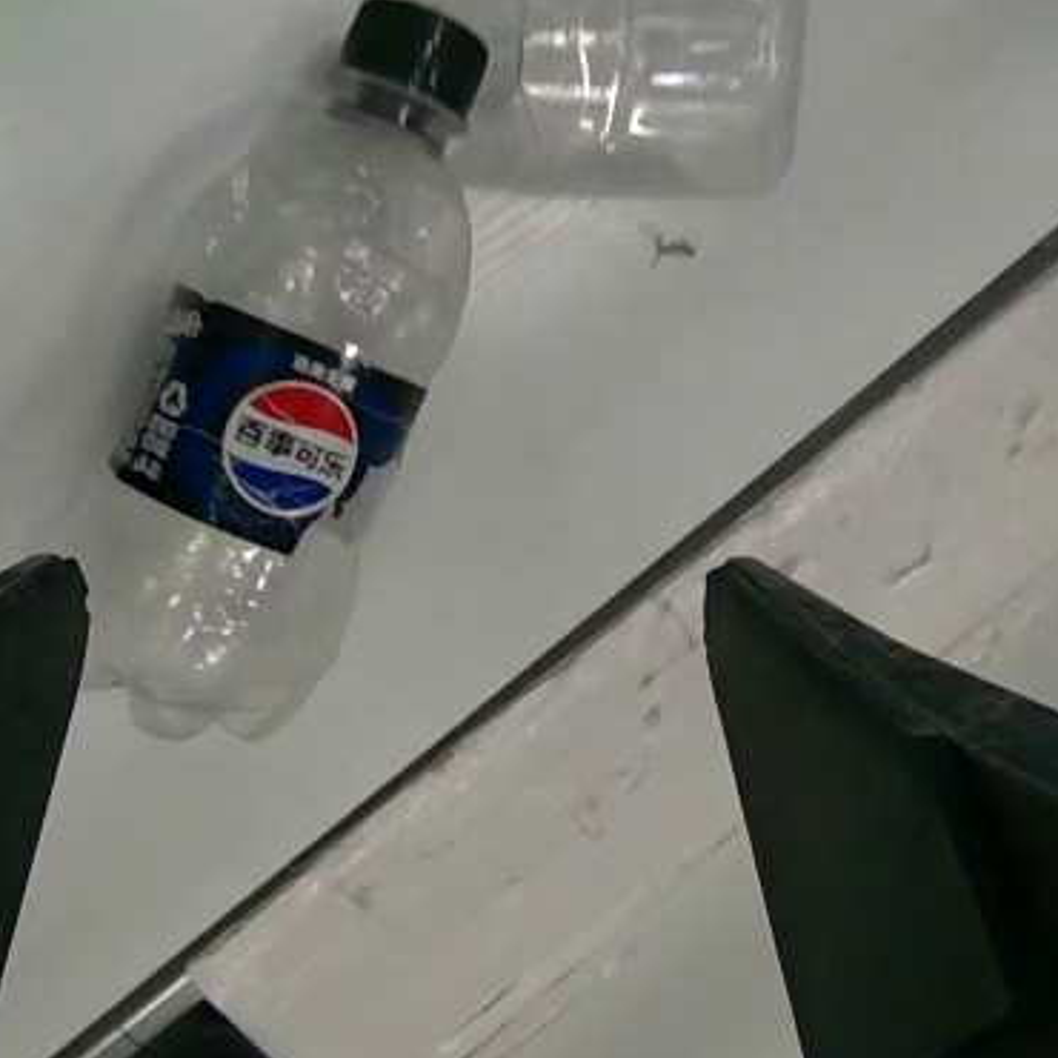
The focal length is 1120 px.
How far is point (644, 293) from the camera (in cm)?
29.4
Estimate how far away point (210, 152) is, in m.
0.250
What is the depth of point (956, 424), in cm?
33.6
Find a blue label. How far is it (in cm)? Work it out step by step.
Pixel: (264, 430)
Endpoints: (153, 389), (367, 477)
Apparent size = √((367 - 153)² + (477 - 389)²) = 231 px
Real size ≈ 4.6 cm
Depth = focal length × real size / apparent size = 1120 × 4.6 / 231 = 22.3 cm
